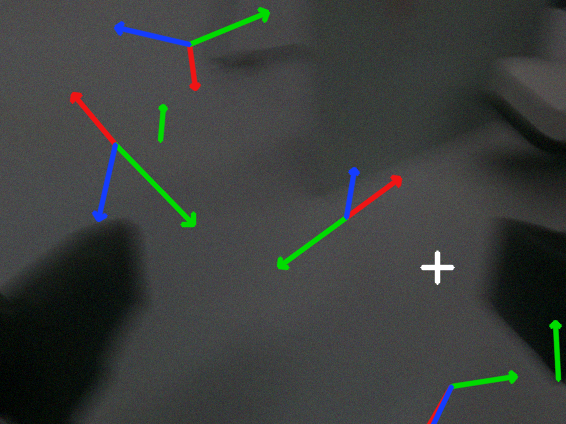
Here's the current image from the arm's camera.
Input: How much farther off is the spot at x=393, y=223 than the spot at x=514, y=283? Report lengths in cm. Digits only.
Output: 11.3
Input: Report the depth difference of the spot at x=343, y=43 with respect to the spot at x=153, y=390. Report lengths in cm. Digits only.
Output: 4.5
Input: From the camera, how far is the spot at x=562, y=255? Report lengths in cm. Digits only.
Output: 7.0
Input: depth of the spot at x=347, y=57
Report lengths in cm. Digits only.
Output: 17.5
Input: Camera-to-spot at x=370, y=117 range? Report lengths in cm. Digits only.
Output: 19.8
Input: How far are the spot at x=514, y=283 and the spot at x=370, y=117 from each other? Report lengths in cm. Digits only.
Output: 13.3
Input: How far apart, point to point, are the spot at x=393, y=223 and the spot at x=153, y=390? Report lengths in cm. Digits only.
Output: 13.2
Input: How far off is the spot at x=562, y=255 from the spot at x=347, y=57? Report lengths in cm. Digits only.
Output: 13.3
